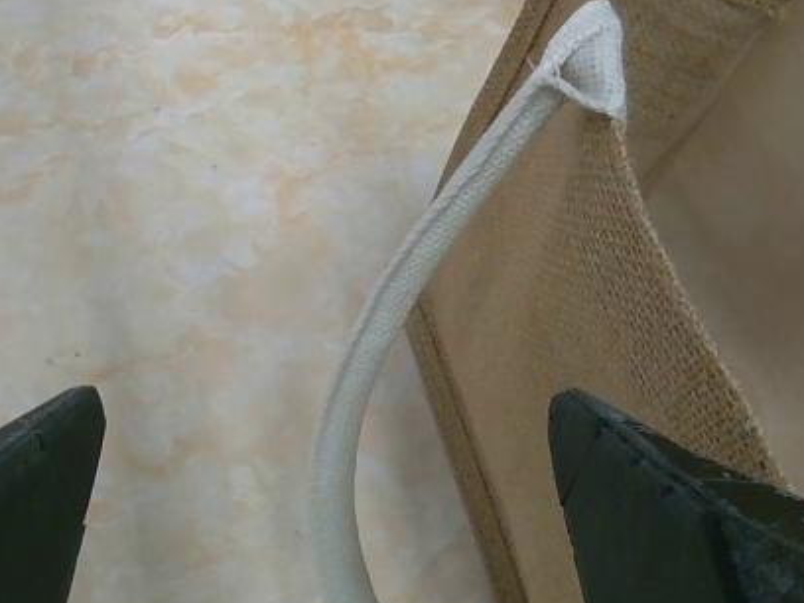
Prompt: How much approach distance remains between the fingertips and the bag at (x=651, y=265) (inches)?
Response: approx. 1.0 in

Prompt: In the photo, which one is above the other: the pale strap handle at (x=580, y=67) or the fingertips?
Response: the pale strap handle at (x=580, y=67)

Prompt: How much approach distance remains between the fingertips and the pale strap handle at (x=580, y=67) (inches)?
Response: approx. 2.8 in

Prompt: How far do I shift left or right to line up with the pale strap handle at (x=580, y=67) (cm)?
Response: right by 5.7 cm

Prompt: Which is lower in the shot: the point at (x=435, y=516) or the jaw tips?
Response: the point at (x=435, y=516)

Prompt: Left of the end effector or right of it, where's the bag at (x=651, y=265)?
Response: right

